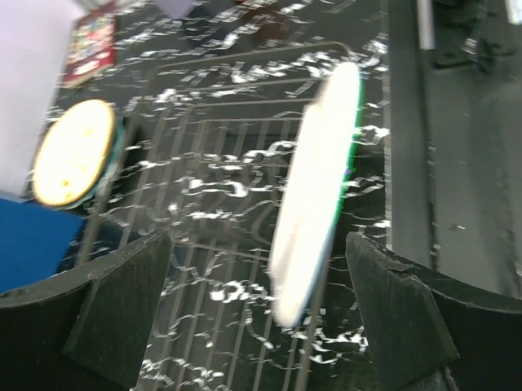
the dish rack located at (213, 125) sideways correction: 7.2 centimeters to the left
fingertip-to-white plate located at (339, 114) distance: 10.2 centimeters
